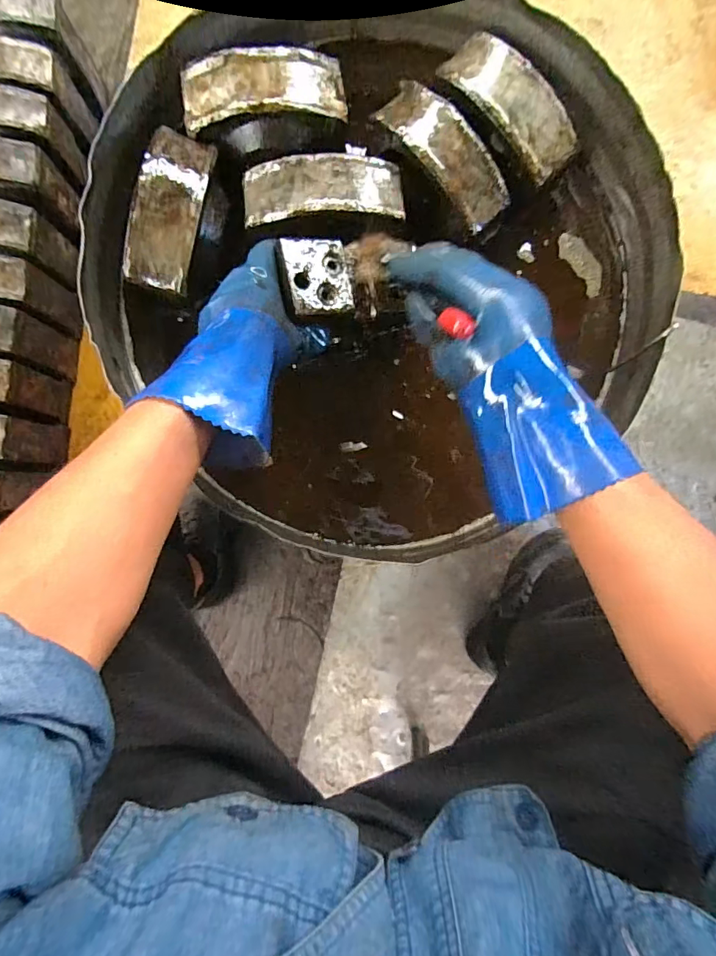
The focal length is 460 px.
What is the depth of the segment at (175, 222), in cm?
44.1
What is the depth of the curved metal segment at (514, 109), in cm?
46.3
